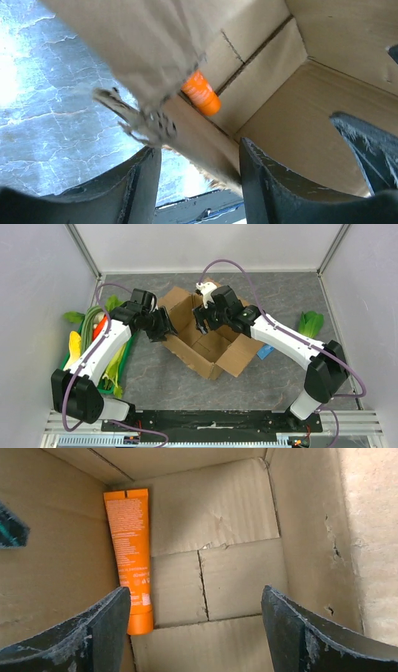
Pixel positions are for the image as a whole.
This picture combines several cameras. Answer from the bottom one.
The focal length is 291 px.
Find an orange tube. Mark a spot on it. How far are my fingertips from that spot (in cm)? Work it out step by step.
Where the fingertips would meet: at (194, 593), depth: about 14.9 cm
Orange tube: at (128, 558), depth: about 29.9 cm
Ahead = object depth - fingertip depth = 29.9 - 14.9 = 15.0 cm
Right of the fingertips: about -7.1 cm
Down from the fingertips: about -1.8 cm
Distance = sqrt(ahead^2 + right^2 + down^2) = sqrt(15.0^2 + (-7.1)^2 + (-1.8)^2) = 16.7 cm
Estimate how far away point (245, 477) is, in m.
0.32
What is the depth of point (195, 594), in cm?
32.4
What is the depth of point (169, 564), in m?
0.33
